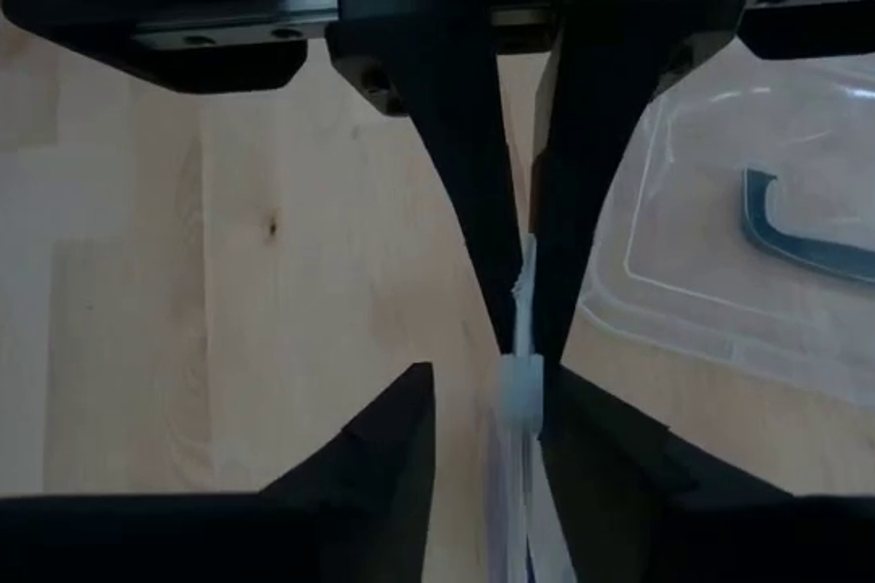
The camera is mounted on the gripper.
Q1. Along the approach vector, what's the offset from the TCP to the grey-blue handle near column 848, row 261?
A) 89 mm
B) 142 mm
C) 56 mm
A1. B

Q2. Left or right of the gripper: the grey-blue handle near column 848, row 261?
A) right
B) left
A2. A

